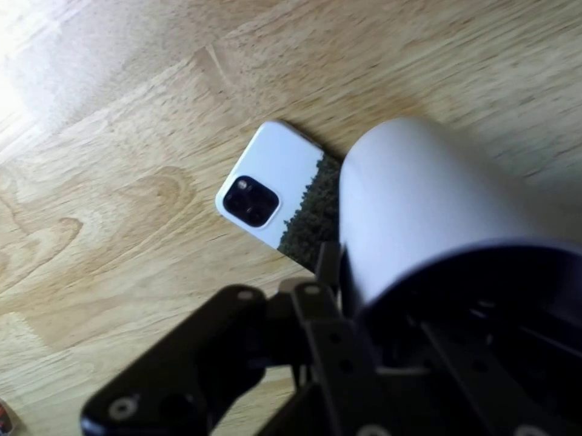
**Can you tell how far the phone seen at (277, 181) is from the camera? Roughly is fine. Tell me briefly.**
Along the camera's viewing axis, the phone seen at (277, 181) is 28 cm out.

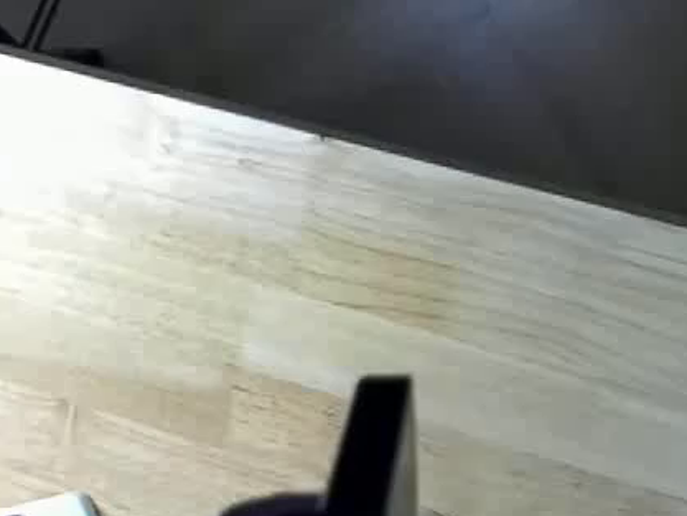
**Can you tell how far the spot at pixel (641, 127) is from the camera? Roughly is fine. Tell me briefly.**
Along the camera's viewing axis, the spot at pixel (641, 127) is 123 cm out.

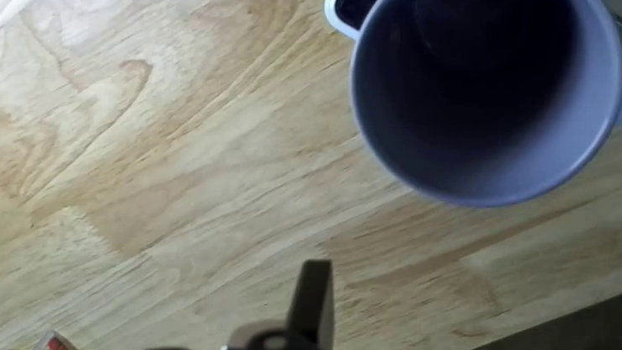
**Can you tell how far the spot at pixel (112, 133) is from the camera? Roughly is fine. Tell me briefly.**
Along the camera's viewing axis, the spot at pixel (112, 133) is 39 cm out.

